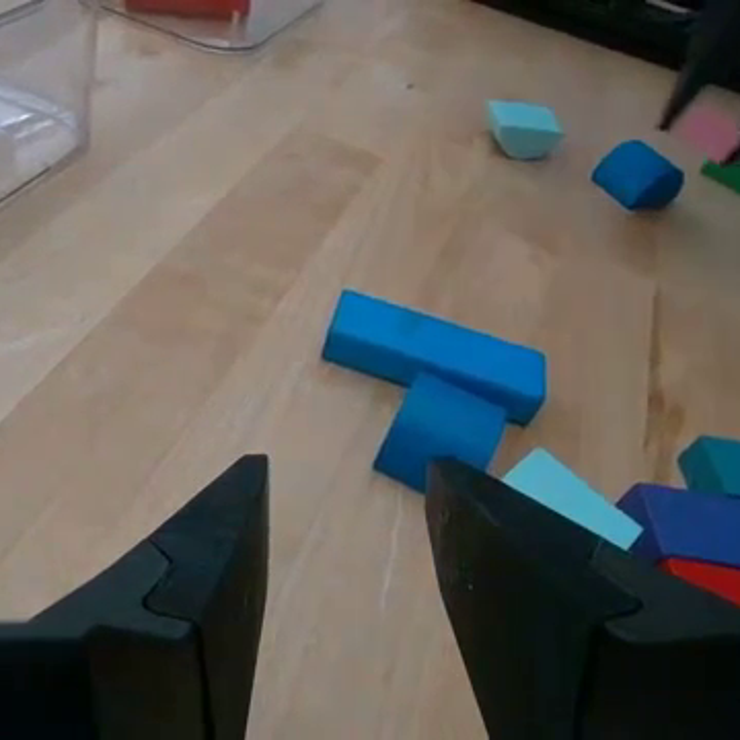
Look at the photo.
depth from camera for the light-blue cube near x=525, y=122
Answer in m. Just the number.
0.35
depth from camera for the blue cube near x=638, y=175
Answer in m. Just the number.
0.34
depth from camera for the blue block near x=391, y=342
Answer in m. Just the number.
0.22
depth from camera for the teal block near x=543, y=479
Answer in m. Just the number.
0.19
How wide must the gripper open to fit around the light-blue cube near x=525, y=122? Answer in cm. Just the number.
4
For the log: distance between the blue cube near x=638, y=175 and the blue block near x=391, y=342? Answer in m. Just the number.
0.21
